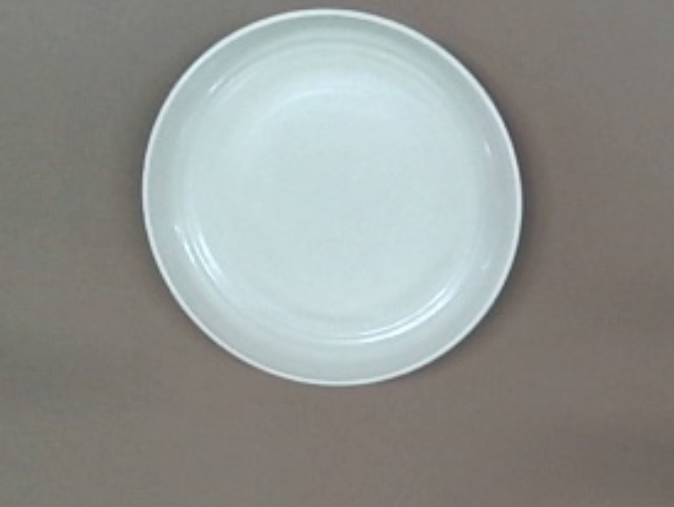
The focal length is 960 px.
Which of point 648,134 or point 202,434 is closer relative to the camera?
point 648,134

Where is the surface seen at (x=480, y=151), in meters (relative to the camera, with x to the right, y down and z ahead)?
(0.077, -0.053, 0.502)

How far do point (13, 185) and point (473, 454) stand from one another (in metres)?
0.301

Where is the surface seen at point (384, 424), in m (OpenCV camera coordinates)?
(0.029, 0.101, 0.556)

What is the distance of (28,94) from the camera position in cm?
54.2

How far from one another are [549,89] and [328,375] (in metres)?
0.197

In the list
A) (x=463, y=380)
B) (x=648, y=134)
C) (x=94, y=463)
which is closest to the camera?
(x=648, y=134)

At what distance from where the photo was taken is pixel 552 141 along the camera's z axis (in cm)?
50.8

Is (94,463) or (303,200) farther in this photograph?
(94,463)

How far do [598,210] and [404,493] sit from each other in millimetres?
204

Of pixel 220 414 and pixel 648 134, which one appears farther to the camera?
pixel 220 414

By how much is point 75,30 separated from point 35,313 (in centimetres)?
16.1

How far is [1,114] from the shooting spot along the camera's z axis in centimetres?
54.6

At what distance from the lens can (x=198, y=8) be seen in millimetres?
519

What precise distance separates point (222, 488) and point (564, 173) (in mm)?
276

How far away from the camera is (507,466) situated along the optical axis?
1.809ft

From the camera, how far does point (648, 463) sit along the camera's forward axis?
53.9 cm

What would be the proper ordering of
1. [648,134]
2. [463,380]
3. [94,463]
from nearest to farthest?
[648,134] → [463,380] → [94,463]

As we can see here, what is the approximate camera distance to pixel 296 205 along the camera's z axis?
0.530m

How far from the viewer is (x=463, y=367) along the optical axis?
542 millimetres

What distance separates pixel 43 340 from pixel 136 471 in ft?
0.311

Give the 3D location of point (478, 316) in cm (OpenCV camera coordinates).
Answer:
(7.8, 3.4, 51.2)

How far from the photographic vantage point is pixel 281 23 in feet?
1.621
